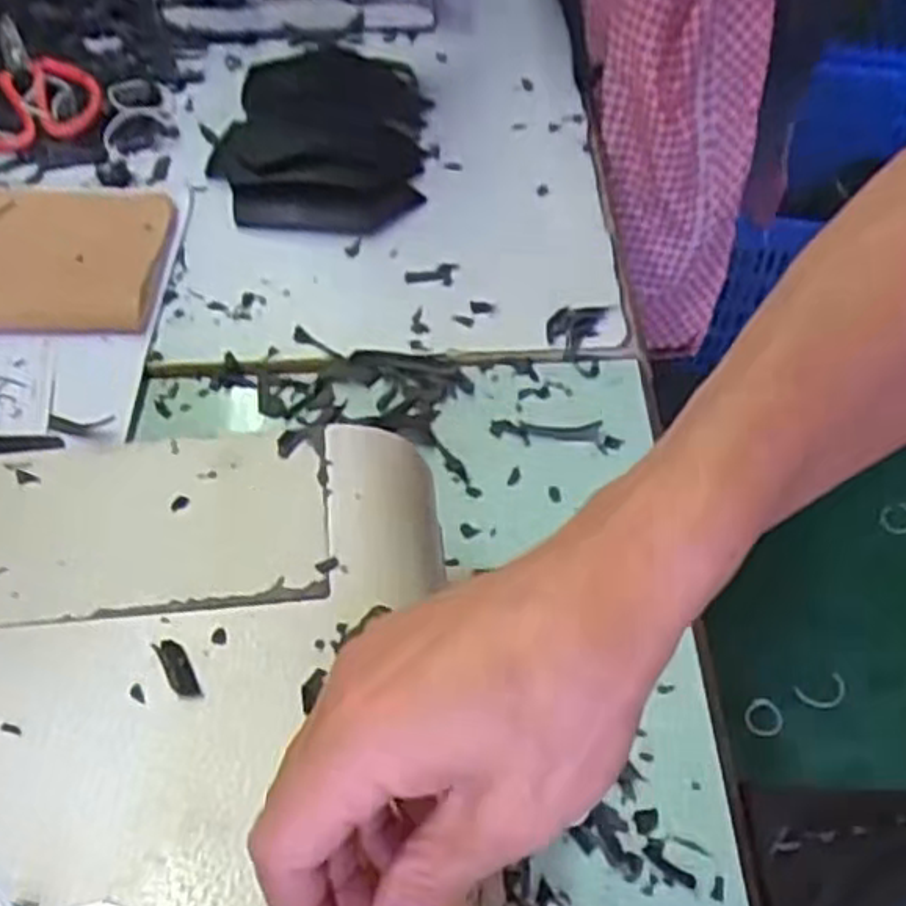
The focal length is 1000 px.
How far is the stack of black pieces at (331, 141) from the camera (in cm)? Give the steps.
Edge pixels: (209, 158), (424, 157)
Physical size ≈ 19.3 cm
Size in the image = √((424 − 209)² + (158 − 157)²) = 215 px
Depth = focal length × physical size ÷ size in the image = 1000 × 19.3 ÷ 215 = 89.8 cm
